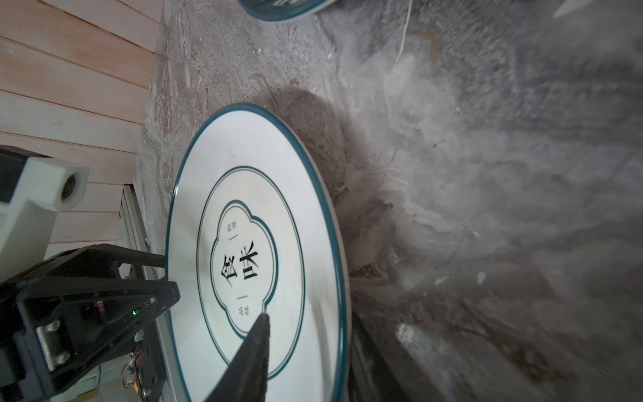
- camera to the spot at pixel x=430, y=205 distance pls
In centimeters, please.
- 8.3 centimeters
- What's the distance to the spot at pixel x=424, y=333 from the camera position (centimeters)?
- 8.3 centimeters
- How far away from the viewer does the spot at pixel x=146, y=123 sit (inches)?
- 15.5 inches
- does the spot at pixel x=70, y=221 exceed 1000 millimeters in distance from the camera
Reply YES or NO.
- NO
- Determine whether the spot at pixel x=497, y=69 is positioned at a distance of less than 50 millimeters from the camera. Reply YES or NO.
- NO
